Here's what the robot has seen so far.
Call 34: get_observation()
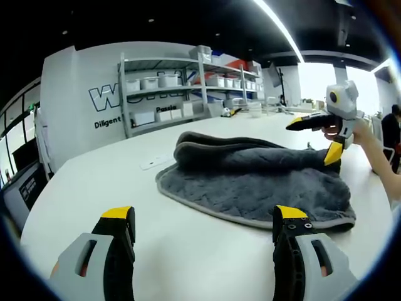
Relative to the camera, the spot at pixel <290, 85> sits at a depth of four hundred forty-one centimetres.
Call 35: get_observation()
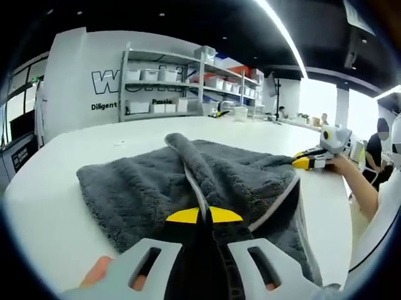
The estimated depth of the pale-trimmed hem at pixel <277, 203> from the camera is eleven centimetres.
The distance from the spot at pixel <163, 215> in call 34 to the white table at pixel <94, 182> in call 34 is twenty-five centimetres.
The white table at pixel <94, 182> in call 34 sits twenty-six centimetres from the camera.
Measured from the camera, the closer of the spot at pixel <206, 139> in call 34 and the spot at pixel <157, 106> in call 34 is the spot at pixel <206, 139> in call 34.
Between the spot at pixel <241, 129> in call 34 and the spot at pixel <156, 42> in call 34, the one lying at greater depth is the spot at pixel <156, 42> in call 34.
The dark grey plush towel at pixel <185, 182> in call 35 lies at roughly fifteen centimetres from the camera.
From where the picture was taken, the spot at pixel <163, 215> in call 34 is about seventeen centimetres away.
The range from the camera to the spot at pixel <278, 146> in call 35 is forty-three centimetres.
